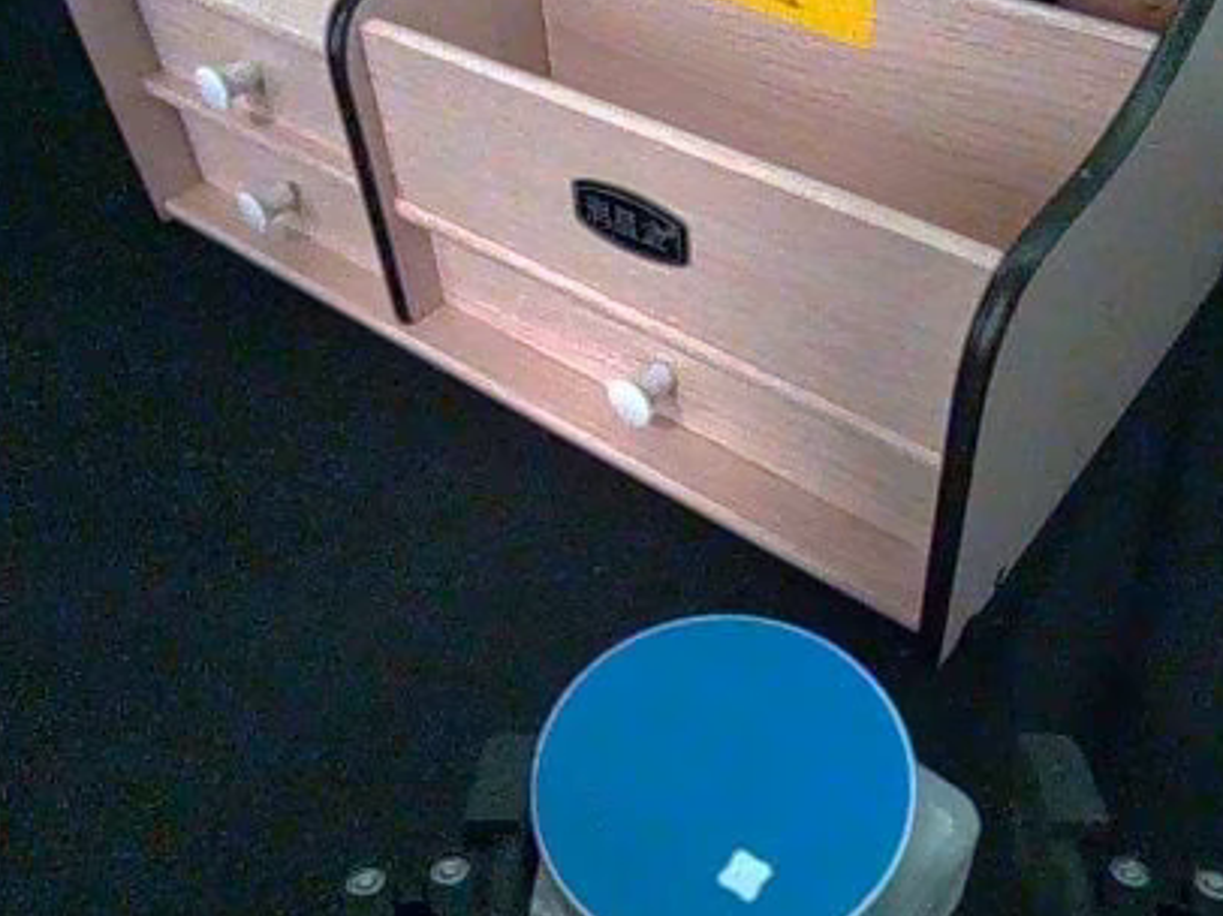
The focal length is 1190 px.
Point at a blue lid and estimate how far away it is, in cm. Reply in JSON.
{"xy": [721, 781], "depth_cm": 16.2}
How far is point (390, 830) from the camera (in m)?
0.220
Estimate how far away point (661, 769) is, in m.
0.163
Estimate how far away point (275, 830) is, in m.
0.220
